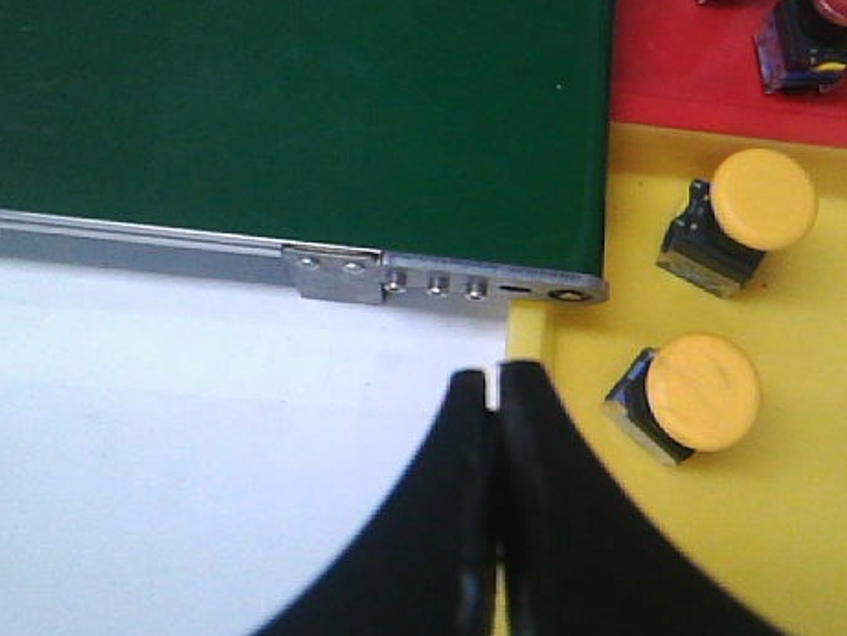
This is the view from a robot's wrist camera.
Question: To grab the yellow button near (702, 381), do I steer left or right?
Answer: Right.

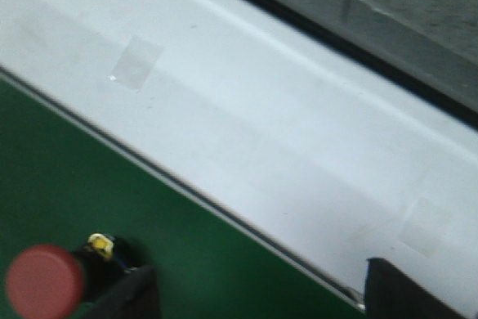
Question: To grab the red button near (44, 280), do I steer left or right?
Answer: Left.

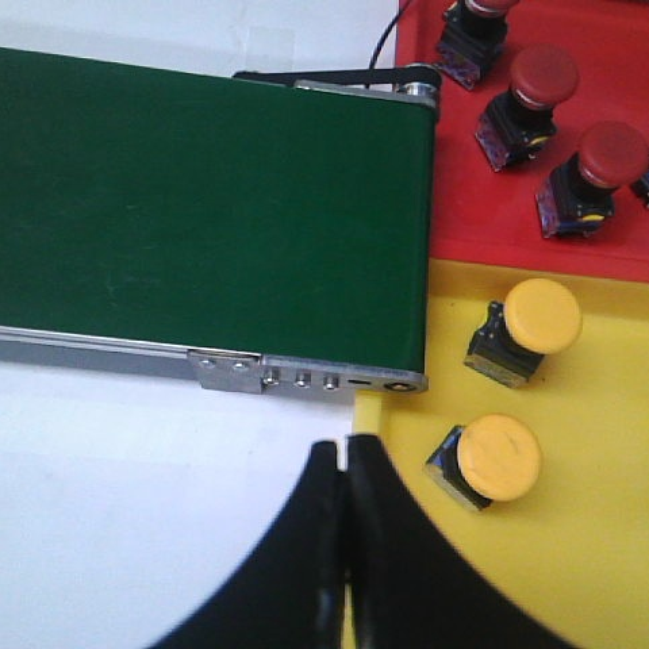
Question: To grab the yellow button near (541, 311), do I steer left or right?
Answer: Right.

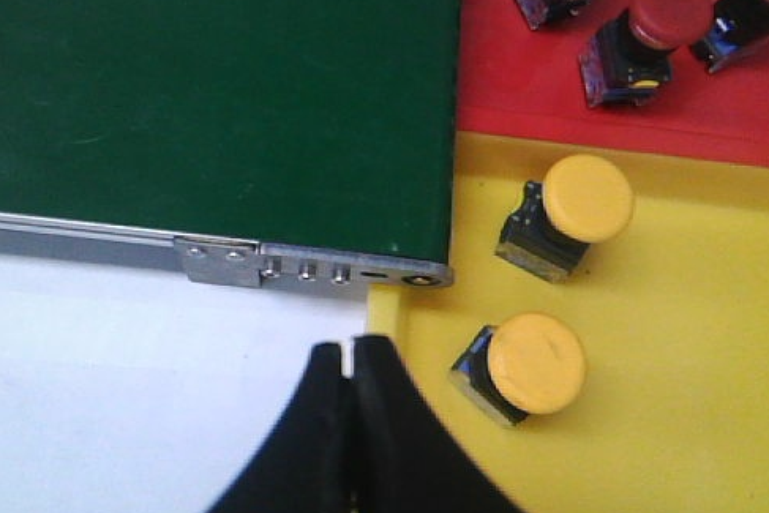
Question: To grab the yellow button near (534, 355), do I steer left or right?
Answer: Right.

